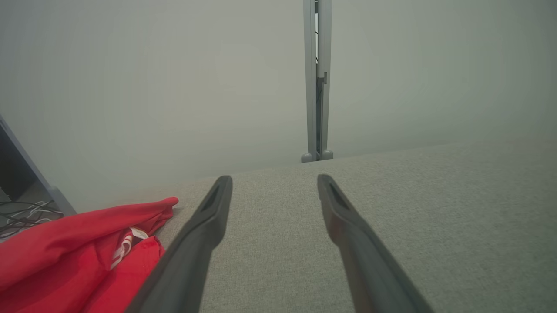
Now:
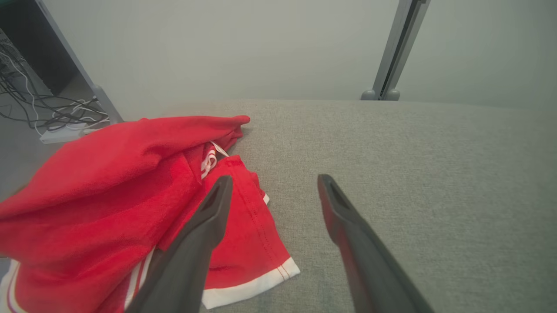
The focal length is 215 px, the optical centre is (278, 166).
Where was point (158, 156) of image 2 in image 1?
[62, 249]
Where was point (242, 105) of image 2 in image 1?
[180, 187]
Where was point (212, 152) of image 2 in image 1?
[128, 237]
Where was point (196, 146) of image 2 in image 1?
[110, 234]
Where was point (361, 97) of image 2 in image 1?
[301, 160]
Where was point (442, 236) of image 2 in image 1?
[341, 277]
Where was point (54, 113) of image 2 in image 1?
[8, 219]
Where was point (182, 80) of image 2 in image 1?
[136, 170]
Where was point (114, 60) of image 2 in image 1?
[70, 162]
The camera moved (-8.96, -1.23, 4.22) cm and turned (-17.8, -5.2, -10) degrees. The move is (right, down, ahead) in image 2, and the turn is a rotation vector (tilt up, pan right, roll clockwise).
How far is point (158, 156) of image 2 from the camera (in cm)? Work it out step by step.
Match in image 1: (62, 249)
Lens distortion: too large to triangulate
Depth by eye ≈ 17.4 cm
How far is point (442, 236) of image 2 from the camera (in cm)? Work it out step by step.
Match in image 1: (341, 277)
Lens distortion: small
Without the rotation = (341, 277) rotated by (17.8, 5.2, 10) degrees = (341, 214)
Parallax in x = 341 − 442 = -101 px
Pixels from centre = 341 − 278 = 63 px
Depth = (focal length × move right − pixels from centre × move ahead) / parallax = (215 × (-8.96) − 63 × 4.22) / (-101) = (-1926.4 − 265.86) / (-101) = -2192.26 / (-101) = 21.7 cm
